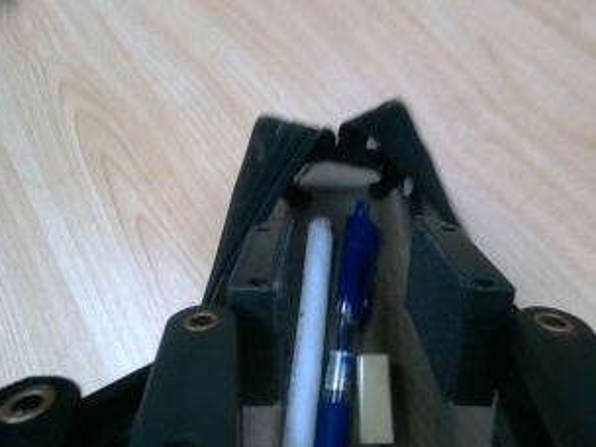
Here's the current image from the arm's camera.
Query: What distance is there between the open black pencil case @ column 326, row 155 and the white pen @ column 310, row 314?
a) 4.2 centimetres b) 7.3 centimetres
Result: b) 7.3 centimetres
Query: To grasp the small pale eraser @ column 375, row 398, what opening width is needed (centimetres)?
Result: 1.3 centimetres
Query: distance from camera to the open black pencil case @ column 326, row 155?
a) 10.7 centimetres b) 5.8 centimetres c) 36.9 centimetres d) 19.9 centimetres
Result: d) 19.9 centimetres
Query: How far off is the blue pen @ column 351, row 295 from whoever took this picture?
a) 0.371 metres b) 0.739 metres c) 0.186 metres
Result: c) 0.186 metres
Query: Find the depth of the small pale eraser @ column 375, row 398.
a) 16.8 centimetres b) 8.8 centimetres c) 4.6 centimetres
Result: a) 16.8 centimetres
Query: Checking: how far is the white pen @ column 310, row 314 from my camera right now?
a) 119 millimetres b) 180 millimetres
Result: b) 180 millimetres
